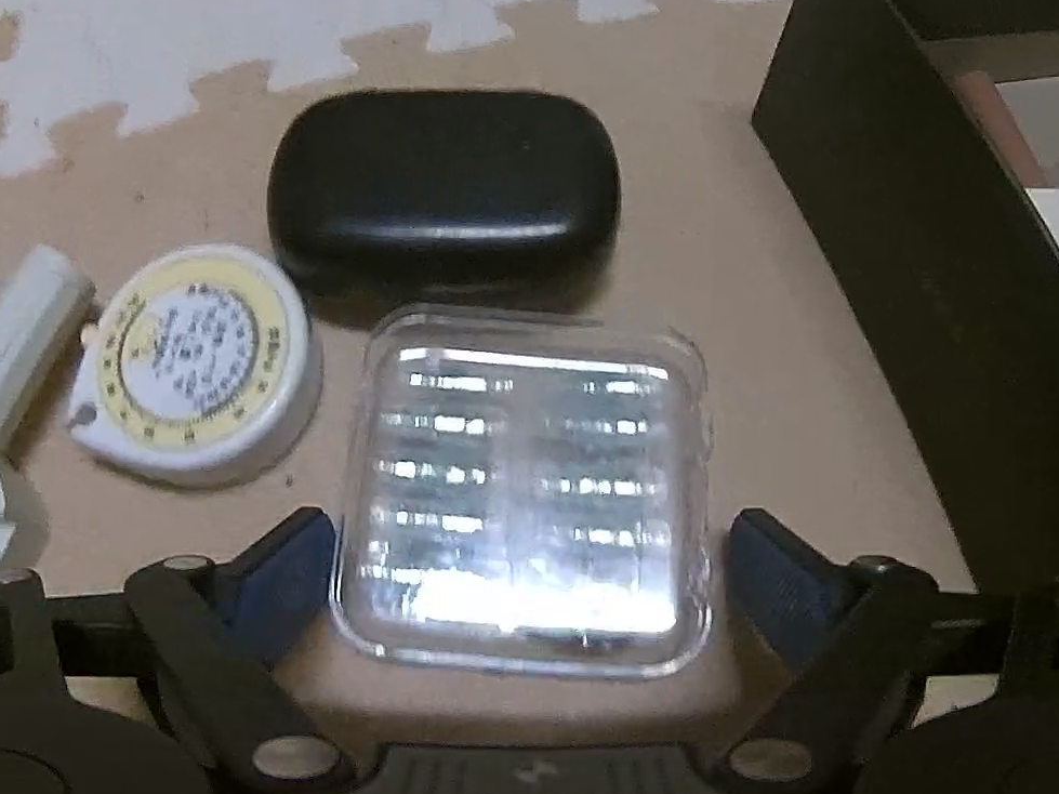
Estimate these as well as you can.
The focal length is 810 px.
**Question:** how far between the black case at pixel (x=406, y=193) and the box at pixel (x=1055, y=480)
Write numbers in words.
**Answer:** fifteen centimetres

**Question:** How long is the black case at pixel (x=406, y=193) at its longest point? Write numbers in words.
**Answer:** eight centimetres

**Question:** which is deeper the box or the black case at pixel (x=406, y=193)
**Answer:** the black case

